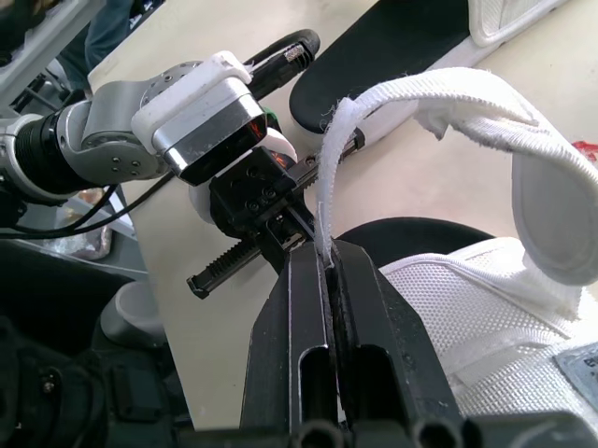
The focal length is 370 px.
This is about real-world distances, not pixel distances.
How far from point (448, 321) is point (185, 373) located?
17.2 cm

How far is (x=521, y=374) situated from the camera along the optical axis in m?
0.10

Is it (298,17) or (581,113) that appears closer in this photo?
(581,113)

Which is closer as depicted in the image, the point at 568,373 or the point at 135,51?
the point at 568,373

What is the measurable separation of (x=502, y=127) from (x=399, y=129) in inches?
6.73

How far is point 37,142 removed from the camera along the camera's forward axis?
24.3 cm

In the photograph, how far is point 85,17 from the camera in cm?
102.4

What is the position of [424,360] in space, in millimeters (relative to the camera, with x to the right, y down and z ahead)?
(21, 23, 61)

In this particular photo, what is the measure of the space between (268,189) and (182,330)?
0.419 ft

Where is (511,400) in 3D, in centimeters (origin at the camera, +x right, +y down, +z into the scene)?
(5.6, 4.6, 9.5)

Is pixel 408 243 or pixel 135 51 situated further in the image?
pixel 135 51

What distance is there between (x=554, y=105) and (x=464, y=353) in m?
0.16

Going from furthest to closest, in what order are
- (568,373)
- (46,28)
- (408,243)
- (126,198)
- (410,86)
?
1. (46,28)
2. (126,198)
3. (408,243)
4. (568,373)
5. (410,86)

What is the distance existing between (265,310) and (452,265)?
80 millimetres

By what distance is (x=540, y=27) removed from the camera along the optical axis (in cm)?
21.7

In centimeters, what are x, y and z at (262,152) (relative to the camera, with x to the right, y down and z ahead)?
(-1.8, -3.5, 17.5)

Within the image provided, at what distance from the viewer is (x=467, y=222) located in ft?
0.62

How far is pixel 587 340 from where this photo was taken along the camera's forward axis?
0.10m

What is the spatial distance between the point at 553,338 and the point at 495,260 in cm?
3.5

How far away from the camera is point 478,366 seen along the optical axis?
10.3 cm

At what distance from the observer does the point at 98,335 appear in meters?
0.40

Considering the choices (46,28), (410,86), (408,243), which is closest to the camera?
(410,86)

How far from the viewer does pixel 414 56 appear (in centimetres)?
22.3
